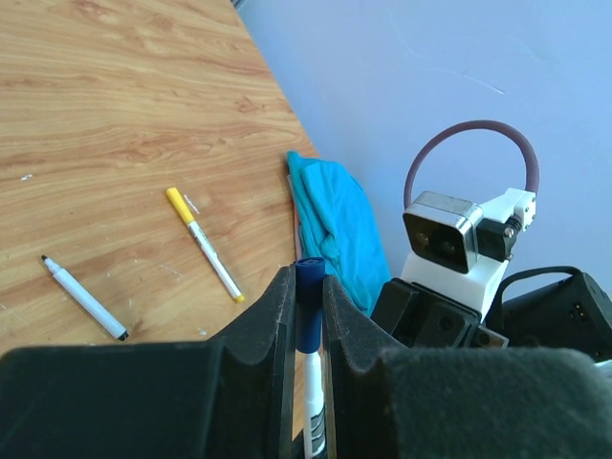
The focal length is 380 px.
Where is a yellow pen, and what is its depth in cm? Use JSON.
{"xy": [173, 193], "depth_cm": 39.1}
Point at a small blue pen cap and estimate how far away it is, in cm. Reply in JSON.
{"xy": [309, 268], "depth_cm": 13.9}
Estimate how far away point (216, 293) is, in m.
0.391
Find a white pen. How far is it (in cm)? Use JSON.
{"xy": [62, 276], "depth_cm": 27.4}
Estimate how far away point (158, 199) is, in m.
0.385
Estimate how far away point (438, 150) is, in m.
0.699
